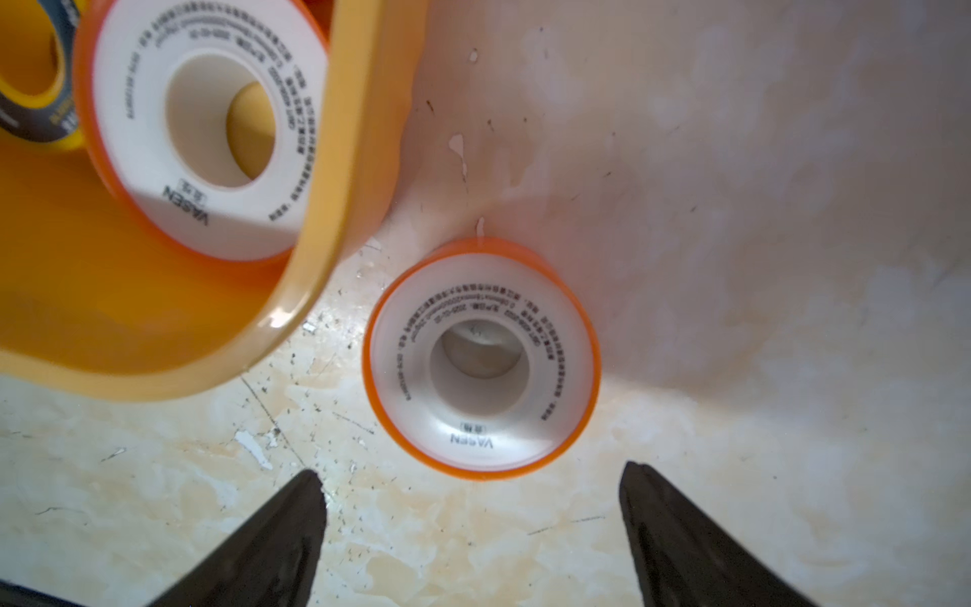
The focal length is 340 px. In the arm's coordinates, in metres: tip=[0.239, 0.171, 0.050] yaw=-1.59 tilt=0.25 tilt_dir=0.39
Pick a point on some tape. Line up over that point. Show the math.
Tape: pixel (483, 350)
Going straight down, the gripper lands at: (482, 452)
Gap right in the image ≈ -0.002 m
Gap up in the image ≈ 0.023 m
Image right, in the arm's axes = (cos(yaw), sin(yaw)) = (cos(-1.59), sin(-1.59)) = (-0.019, -1.000)
Image up, in the arm's axes = (-sin(yaw), cos(yaw)) = (1.000, -0.019)
Move = gap right × image right + gap up × image up = -0.002 × (-0.019, -1.000) + 0.023 × (1.000, -0.019) = (0.023, 0.002) m
Target = tip + move = (0.239, 0.171) + (0.023, 0.002) = (0.262, 0.173) m
Distance to move = √(0.023² + 0.002²) = 0.023 m
Lined up already (within 0.02 m)? 0.023 ≥ 0.02, so no
